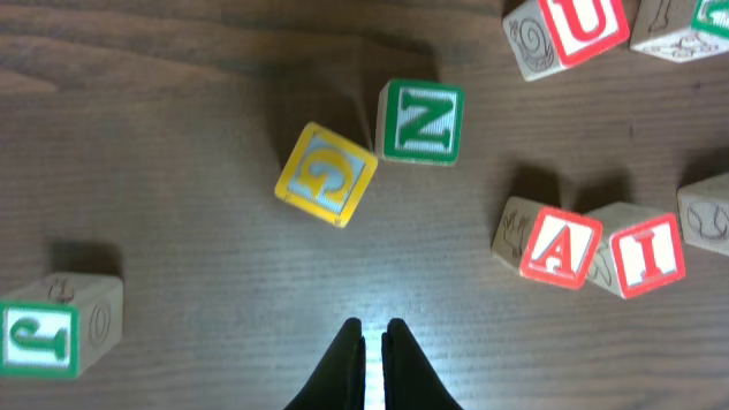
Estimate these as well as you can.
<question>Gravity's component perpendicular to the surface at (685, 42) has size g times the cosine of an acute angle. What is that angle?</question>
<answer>89 deg</answer>
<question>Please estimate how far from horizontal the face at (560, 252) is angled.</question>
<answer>1 deg</answer>
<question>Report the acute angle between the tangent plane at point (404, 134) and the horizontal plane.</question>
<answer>0 deg</answer>
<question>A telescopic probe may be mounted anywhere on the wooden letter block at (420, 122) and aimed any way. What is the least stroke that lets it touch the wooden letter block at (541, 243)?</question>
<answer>3.9 centimetres</answer>
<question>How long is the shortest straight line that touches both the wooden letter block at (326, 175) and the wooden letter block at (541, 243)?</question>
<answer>6.7 centimetres</answer>
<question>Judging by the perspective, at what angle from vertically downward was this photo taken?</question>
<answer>10 deg</answer>
